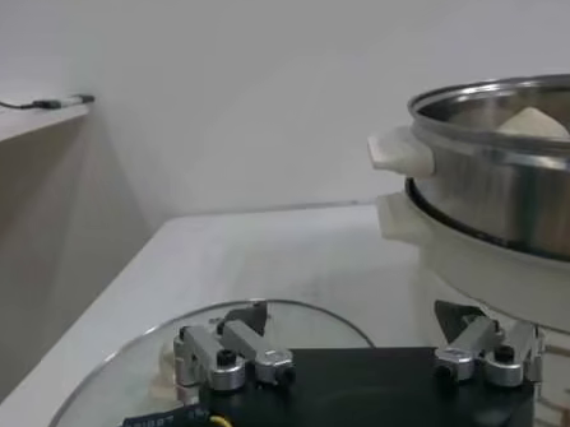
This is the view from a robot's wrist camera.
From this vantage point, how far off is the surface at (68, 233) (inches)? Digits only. 32
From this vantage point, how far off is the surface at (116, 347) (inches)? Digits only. 18
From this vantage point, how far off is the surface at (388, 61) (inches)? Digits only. 25
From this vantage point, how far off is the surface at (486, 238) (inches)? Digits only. 10
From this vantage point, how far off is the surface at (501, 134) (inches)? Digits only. 9
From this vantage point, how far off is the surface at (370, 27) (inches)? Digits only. 24
